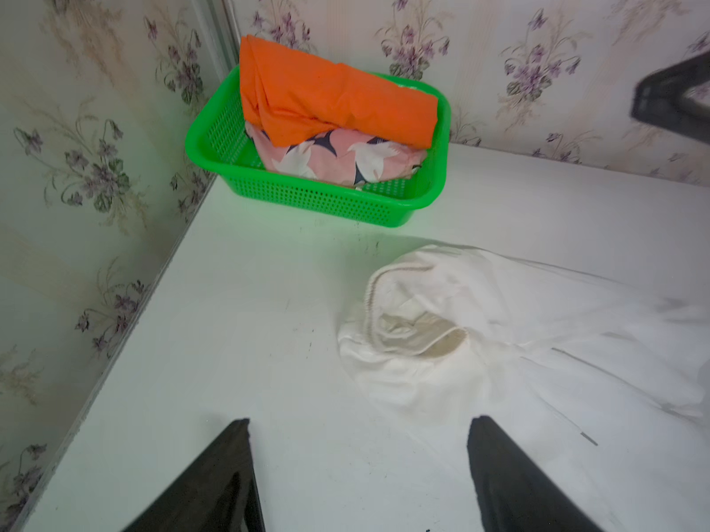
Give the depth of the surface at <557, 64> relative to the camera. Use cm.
46.7 cm.
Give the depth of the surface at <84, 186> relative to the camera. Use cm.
35.9 cm.
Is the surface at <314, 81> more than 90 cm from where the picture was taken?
No.
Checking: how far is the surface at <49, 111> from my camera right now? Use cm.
31.3 cm.
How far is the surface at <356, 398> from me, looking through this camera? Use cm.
36.4 cm.
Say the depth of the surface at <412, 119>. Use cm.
44.7 cm.
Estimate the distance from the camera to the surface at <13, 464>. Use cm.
33.5 cm.
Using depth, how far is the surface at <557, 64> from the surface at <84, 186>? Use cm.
68.9 cm.
